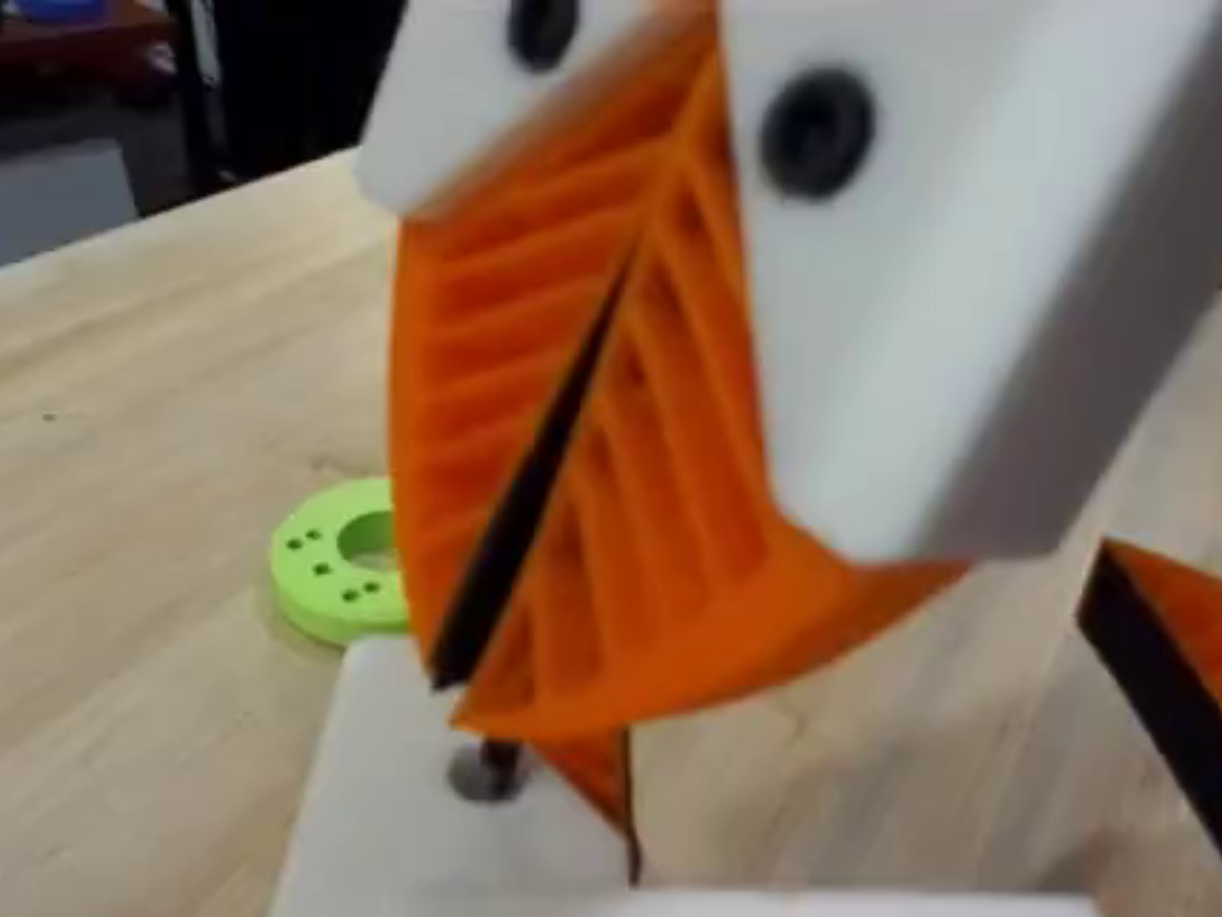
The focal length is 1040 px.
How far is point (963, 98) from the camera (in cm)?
6.6
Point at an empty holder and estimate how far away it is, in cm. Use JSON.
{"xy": [412, 855], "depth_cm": 11.2}
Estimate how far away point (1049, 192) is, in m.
0.064
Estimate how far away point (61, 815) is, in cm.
32.4
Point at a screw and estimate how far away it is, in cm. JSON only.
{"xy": [483, 769], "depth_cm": 12.8}
